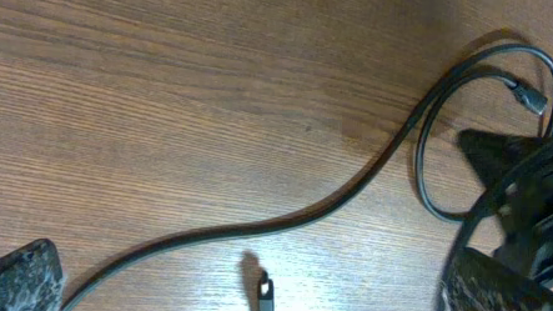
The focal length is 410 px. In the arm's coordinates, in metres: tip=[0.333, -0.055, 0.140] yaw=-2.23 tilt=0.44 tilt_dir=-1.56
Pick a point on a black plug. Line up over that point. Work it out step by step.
Black plug: at (532, 99)
Spot straight below the gripper: (171, 133)
Gap right in the picture ≈ 0.288 m
Gap up in the picture ≈ 0.010 m
Picture right, in the arm's axes = (cos(yaw), sin(yaw)) = (cos(-2.23), sin(-2.23)) = (-0.612, -0.790)
Picture up, in the arm's axes = (-sin(yaw), cos(yaw)) = (0.790, -0.612)
Move = gap right × picture right + gap up × picture up = 0.288 × (-0.612, -0.790) + 0.010 × (0.790, -0.612) = (-0.168, -0.234) m
Target = tip + move = (0.333, -0.055) + (-0.168, -0.234) = (0.165, -0.289) m
Distance to move = √((-0.168)² + (-0.234)²) = 0.288 m
Already lined up (within 0.02 m)? 0.288 ≥ 0.02, so no
